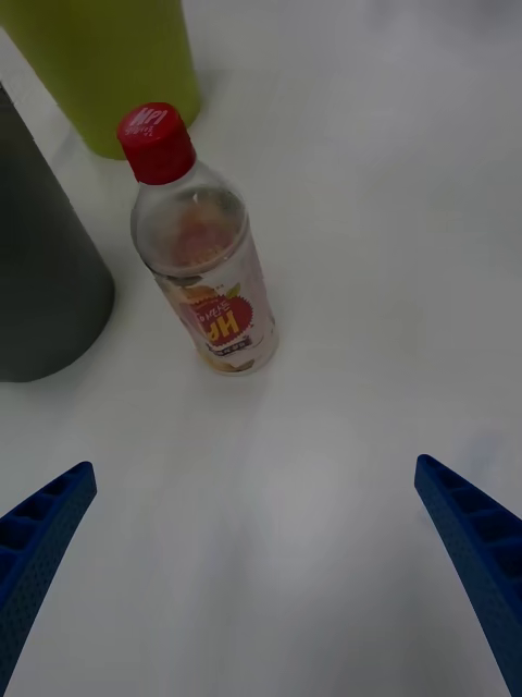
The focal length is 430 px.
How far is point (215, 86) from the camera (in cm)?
53.8
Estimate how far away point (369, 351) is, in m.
0.35
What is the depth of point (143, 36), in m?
0.40
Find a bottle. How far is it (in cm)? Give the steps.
Location: (198, 241)
Edges: (149, 267), (245, 209)
Size in pixels = √((245 − 149)² + (267 − 209)²) = 112 px
True size ≈ 6.3 cm
Depth = focal length × true size / size in pixels = 430 × 6.3 / 112 = 24.2 cm
